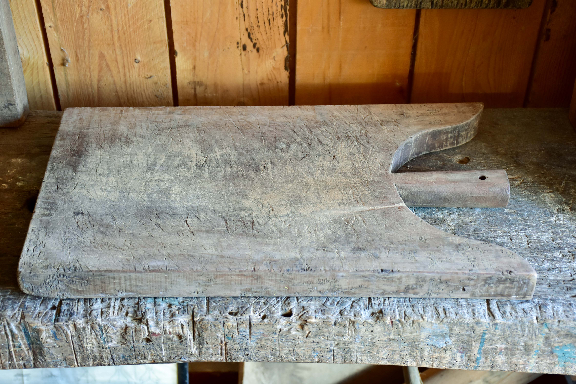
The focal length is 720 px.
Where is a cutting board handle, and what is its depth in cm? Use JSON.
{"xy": [455, 189], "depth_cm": 78.9}
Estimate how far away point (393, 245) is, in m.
0.709
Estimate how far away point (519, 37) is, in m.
0.964
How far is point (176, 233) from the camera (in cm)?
71.9
